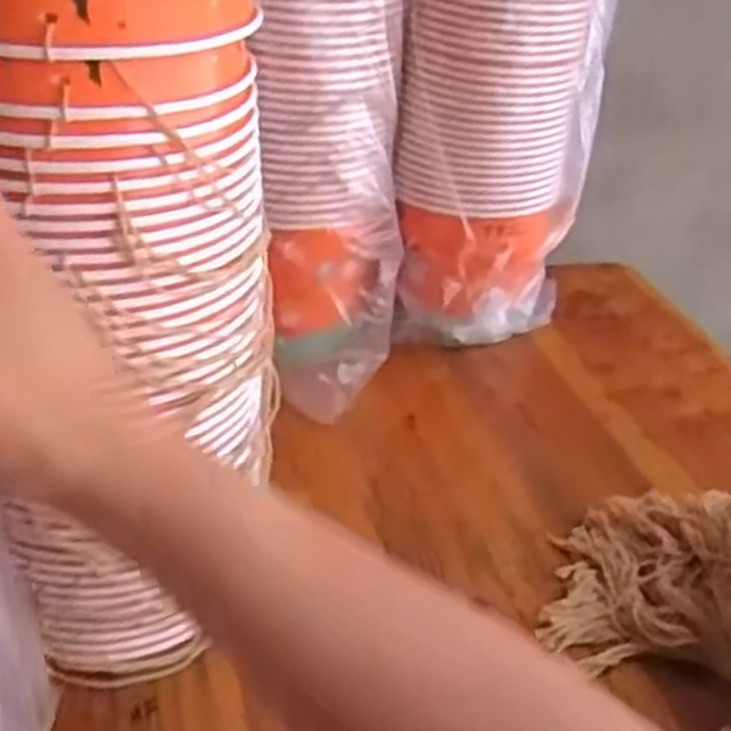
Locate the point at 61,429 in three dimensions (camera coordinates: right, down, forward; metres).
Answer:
(-0.078, 0.015, 0.266)

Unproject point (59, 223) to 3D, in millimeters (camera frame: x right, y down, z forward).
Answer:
(-134, -64, 433)

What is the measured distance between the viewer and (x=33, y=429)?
0.862 ft

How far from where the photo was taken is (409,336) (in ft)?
2.771

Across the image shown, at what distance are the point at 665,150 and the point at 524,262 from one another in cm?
42.2

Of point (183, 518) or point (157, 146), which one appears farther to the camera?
point (157, 146)

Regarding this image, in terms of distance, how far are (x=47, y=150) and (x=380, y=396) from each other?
1.380ft

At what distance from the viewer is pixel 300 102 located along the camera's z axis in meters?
0.696

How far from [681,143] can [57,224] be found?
2.851 ft

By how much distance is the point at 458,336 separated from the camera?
0.836 metres

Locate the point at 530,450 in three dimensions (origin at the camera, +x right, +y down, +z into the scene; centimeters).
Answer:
(12.6, 6.3, 73.0)

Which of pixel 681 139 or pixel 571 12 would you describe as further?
pixel 681 139

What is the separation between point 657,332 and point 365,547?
2.183ft

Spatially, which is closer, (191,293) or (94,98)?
(94,98)

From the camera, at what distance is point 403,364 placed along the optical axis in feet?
2.711

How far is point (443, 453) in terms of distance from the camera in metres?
0.726

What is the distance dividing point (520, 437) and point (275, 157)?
0.934 feet

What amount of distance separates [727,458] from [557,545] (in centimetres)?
16.9

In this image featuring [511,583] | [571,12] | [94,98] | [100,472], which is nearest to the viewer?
[100,472]

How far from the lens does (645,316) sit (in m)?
0.909

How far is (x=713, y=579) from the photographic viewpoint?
598mm

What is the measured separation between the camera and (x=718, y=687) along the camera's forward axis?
0.559m

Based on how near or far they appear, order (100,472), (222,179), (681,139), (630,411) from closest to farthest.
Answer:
(100,472) → (222,179) → (630,411) → (681,139)
